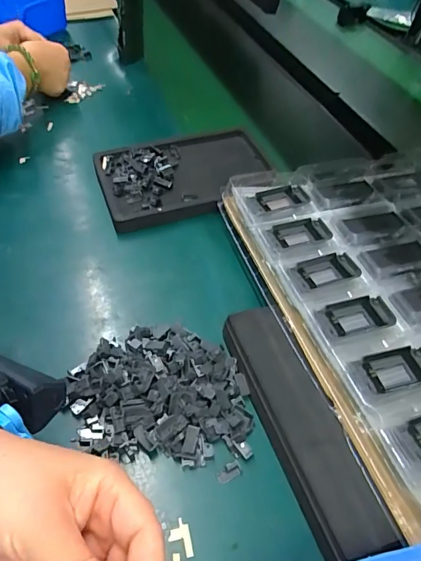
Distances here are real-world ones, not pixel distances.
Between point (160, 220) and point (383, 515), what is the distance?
15.04 inches

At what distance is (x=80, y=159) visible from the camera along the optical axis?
0.615 metres

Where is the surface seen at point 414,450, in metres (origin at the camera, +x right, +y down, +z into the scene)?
(0.155, 0.130, 0.332)

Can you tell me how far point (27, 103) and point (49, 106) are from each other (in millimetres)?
36

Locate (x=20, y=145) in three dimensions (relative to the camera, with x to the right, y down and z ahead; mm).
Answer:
(-289, -206, 612)

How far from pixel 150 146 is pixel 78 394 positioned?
0.382 m

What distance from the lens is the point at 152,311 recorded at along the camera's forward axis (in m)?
0.457

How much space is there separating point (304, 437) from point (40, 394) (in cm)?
22.0

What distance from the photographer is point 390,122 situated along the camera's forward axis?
1.072 meters

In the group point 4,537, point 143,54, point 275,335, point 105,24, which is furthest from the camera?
point 105,24

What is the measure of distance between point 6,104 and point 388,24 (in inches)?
39.78

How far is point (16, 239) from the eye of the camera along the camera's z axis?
1.647 feet

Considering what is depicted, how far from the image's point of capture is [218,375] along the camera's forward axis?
1.307 feet

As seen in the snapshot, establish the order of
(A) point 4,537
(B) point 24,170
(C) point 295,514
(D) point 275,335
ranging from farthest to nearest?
1. (B) point 24,170
2. (D) point 275,335
3. (C) point 295,514
4. (A) point 4,537

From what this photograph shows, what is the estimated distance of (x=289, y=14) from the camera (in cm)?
112.1

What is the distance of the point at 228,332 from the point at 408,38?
3.232 ft

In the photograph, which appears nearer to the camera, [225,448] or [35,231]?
[225,448]

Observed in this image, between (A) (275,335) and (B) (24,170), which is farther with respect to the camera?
(B) (24,170)

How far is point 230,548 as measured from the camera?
0.324 metres

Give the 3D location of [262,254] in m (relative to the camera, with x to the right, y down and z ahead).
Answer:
(0.054, -0.028, 0.450)

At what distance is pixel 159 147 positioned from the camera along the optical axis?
0.612 meters

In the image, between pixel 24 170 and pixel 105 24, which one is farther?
pixel 105 24

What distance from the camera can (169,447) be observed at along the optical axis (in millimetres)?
355
